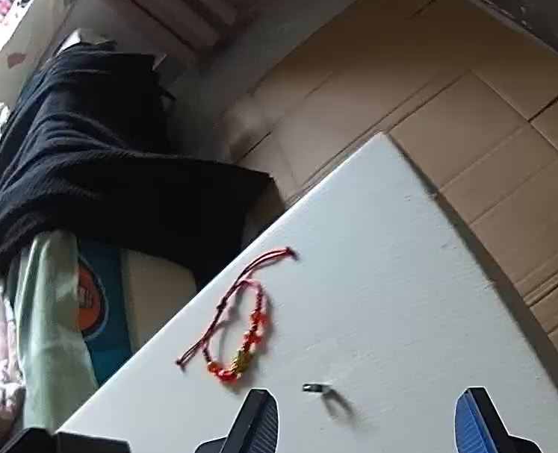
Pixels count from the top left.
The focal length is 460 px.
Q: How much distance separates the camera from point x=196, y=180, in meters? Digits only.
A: 0.891
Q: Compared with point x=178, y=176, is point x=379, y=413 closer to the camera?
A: Yes.
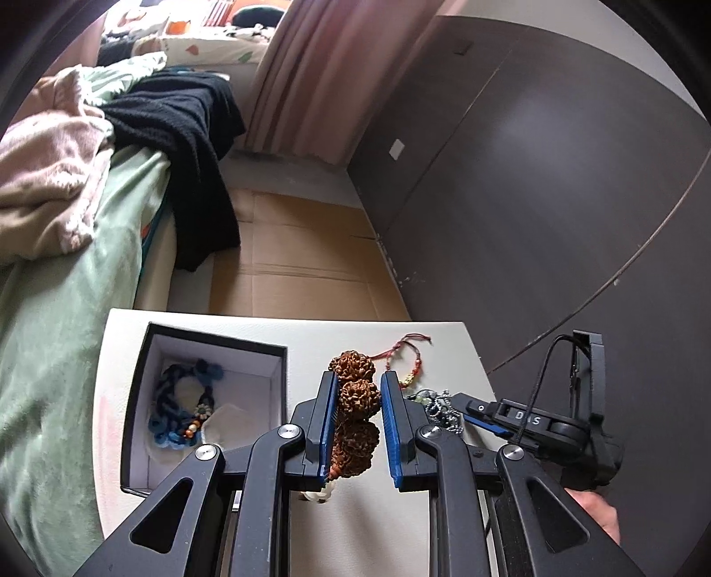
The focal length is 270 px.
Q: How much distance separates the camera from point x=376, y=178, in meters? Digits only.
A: 1.253
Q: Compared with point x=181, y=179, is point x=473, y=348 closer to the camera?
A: Yes.
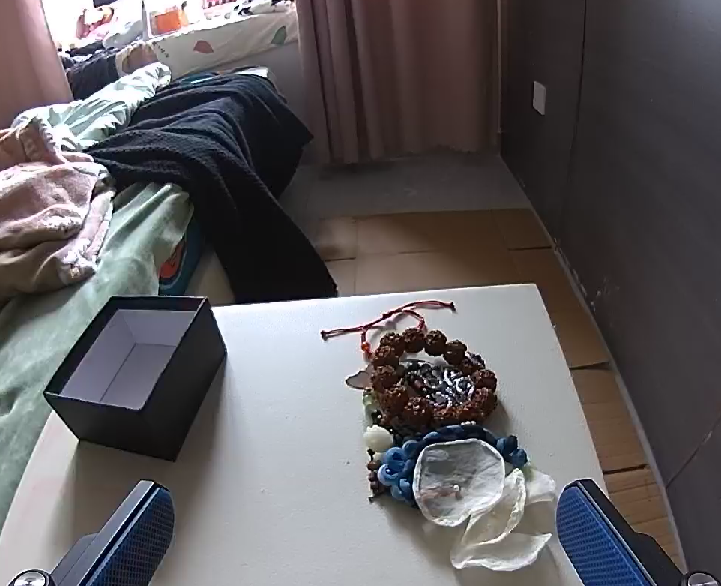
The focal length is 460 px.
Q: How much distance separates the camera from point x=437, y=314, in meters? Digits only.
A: 0.388
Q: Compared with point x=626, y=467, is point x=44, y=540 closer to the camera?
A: Yes.
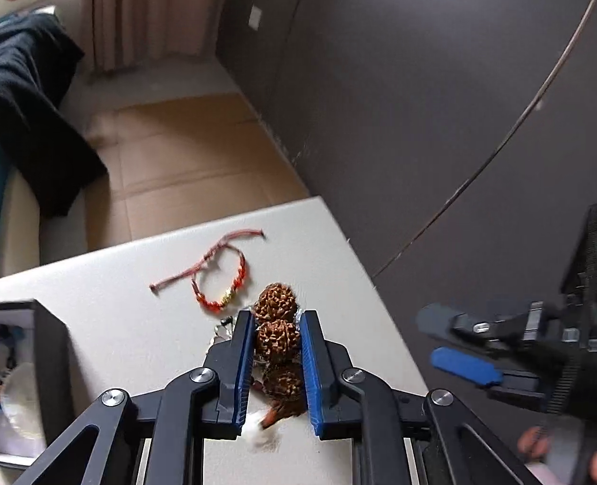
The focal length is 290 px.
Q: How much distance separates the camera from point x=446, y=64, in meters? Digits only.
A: 0.429
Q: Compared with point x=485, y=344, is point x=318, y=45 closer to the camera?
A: No.
